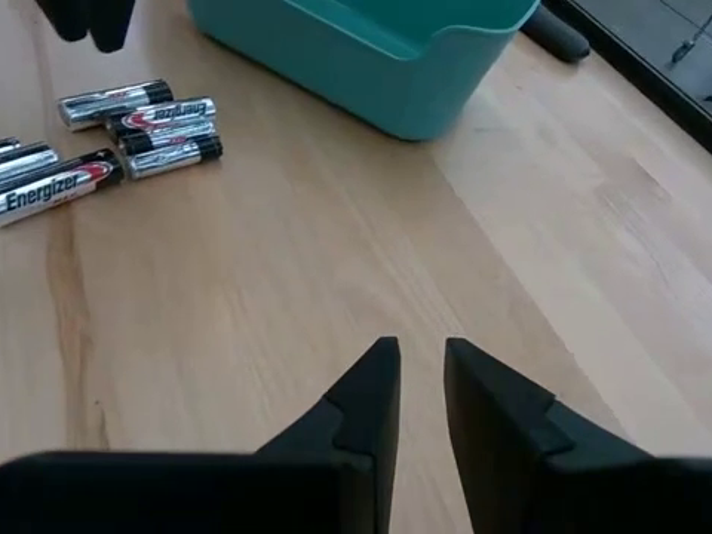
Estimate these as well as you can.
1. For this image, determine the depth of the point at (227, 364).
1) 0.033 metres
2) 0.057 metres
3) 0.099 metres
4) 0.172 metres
4
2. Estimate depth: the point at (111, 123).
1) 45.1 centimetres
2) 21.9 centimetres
2
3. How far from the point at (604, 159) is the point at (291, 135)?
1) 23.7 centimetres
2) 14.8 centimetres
1
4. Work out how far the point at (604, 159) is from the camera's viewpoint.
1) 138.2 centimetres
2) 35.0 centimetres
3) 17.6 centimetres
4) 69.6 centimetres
2
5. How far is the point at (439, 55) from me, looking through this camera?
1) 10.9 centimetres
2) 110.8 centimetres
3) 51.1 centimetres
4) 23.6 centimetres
4
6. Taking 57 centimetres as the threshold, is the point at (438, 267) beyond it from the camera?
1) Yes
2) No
2
